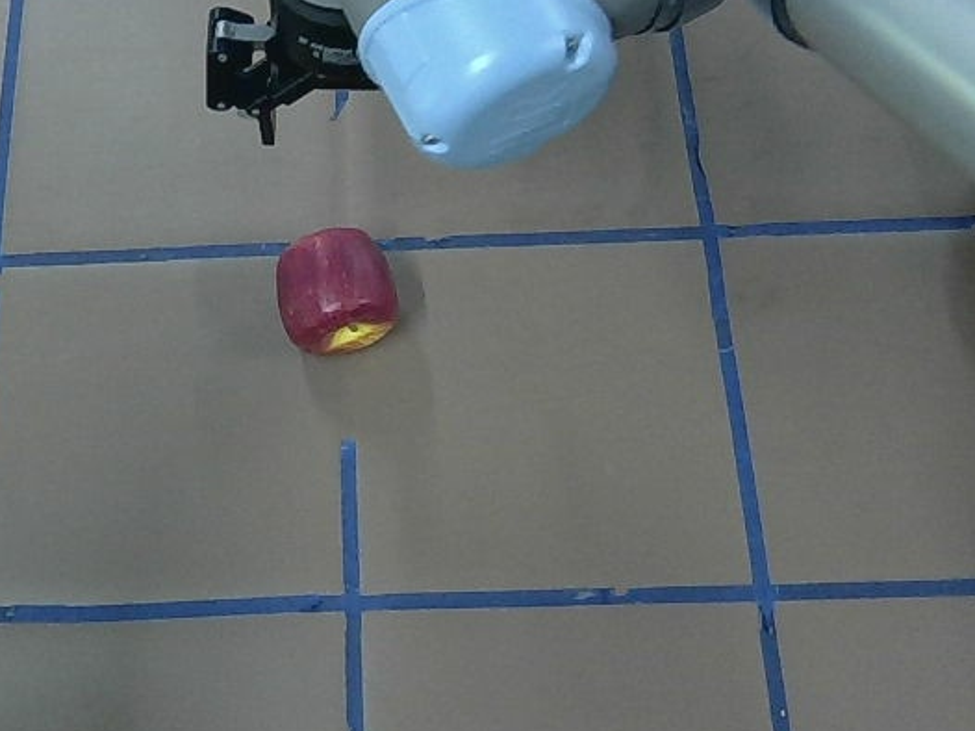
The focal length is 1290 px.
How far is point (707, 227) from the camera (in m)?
0.876
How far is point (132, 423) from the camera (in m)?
0.839
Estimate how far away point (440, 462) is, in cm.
81.8
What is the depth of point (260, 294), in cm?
86.8
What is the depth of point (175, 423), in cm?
83.7
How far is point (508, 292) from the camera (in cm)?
86.4
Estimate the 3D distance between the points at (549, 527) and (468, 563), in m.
0.055
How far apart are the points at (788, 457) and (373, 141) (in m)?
0.344
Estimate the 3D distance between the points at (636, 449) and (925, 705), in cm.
21.4
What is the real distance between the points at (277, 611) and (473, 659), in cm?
12.1
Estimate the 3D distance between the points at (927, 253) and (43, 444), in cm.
59.6
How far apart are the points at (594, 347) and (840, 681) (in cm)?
24.3
